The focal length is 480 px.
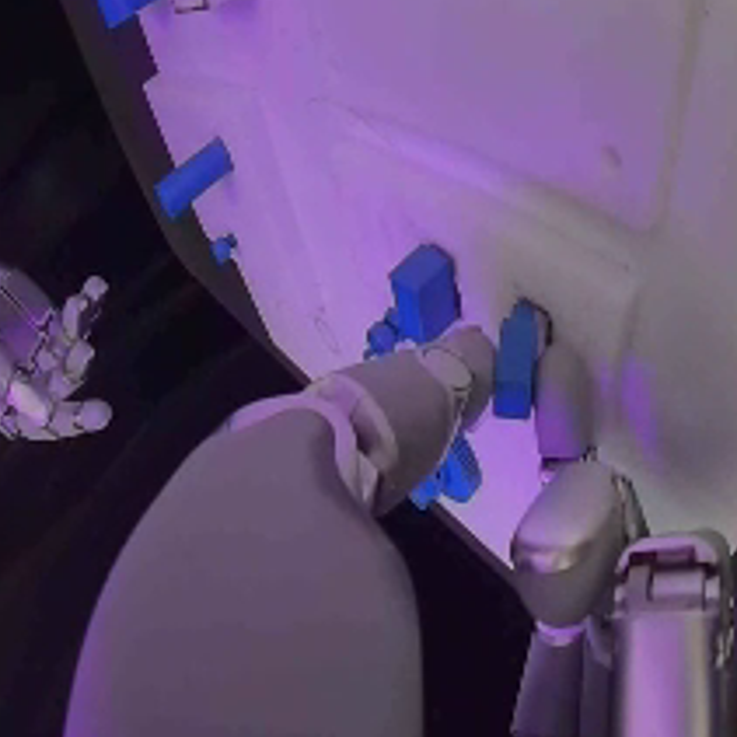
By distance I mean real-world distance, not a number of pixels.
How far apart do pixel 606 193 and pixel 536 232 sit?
0.087 ft

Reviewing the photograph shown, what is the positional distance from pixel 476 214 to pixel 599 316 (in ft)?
0.130

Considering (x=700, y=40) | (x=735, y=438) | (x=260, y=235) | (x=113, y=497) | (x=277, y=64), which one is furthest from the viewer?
(x=113, y=497)

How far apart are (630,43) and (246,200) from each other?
213mm

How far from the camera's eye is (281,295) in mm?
328

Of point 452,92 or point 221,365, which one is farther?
point 221,365

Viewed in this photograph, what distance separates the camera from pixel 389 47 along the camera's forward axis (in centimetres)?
11.6

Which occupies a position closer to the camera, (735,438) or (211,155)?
(735,438)

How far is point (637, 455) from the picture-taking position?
0.408 feet

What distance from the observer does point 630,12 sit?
0.064m

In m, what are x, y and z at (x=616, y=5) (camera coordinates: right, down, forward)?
(0.038, -0.052, 0.066)

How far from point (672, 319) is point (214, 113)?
214mm

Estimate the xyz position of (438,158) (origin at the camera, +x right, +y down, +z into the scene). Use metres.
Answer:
(0.018, -0.049, 0.134)

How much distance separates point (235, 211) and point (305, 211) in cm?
6.9

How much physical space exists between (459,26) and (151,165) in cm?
51.0

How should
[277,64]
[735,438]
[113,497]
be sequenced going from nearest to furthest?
[735,438] → [277,64] → [113,497]

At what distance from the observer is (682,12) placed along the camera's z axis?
5.8 cm

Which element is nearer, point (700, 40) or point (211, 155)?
point (700, 40)

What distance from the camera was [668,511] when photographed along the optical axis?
12.3 centimetres

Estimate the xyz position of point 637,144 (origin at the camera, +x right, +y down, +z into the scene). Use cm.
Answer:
(4.7, -3.6, 7.5)

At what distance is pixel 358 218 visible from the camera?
176 mm

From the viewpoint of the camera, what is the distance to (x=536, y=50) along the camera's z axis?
8.3cm

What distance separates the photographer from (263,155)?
219 millimetres
